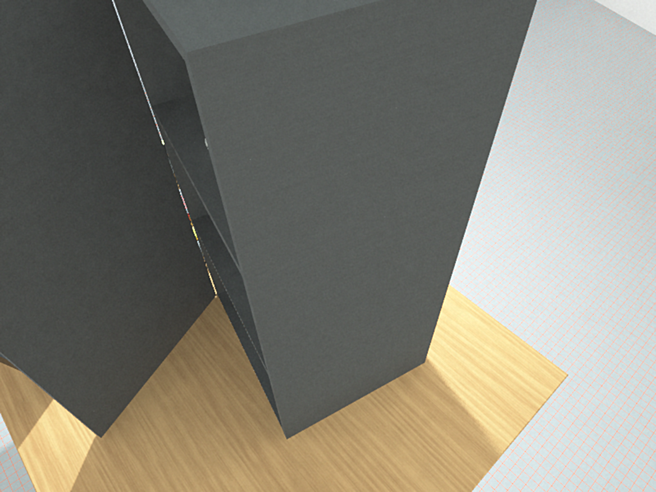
Depth reading at the spot at pixel (608, 411)?
(a) 0.9 meters (b) 1.7 meters (c) 3.1 meters (d) 0.5 meters
=> b
Along the viewing direction, how far away is the spot at pixel (334, 273)?
(a) 0.8 meters (b) 0.5 meters
=> b
Say whether the spot at pixel (467, 238) sits closer to the lens than the spot at pixel (489, 321) does.
(a) No (b) Yes
=> a
